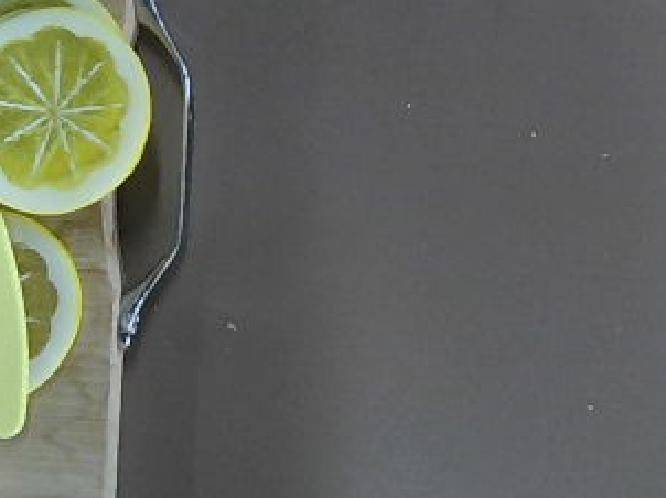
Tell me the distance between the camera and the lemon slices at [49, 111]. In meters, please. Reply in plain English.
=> The range from the camera to the lemon slices at [49, 111] is 0.288 m.
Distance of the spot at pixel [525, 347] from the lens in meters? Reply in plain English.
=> The spot at pixel [525, 347] lies at roughly 0.322 m from the camera.
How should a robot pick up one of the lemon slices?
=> Grip it lightly by its opposite edges so that it isn't squashed or dropped.
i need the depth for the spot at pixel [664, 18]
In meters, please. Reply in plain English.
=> Measured from the camera, the spot at pixel [664, 18] is 0.314 m away.
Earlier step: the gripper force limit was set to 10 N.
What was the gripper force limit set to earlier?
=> 10 N
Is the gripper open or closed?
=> Can't tell from this view
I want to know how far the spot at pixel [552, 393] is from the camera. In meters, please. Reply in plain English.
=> The spot at pixel [552, 393] appears at a camera distance of 0.323 m.
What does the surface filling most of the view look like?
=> It is a plain, dark grey surface with a few small pale specks on it.
